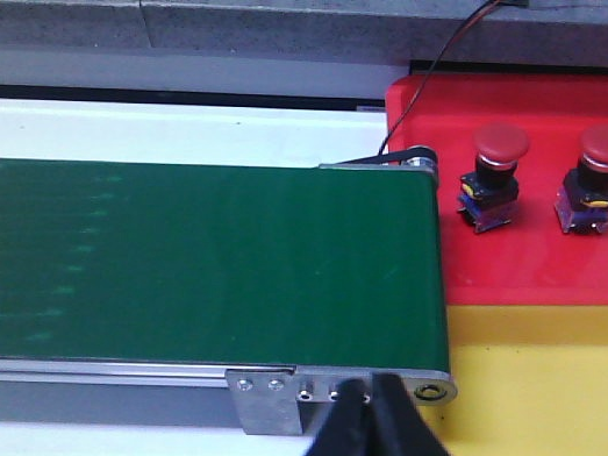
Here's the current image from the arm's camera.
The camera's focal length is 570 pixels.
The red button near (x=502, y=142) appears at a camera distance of 38.1 cm.
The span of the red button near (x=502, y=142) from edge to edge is 3.5 cm.
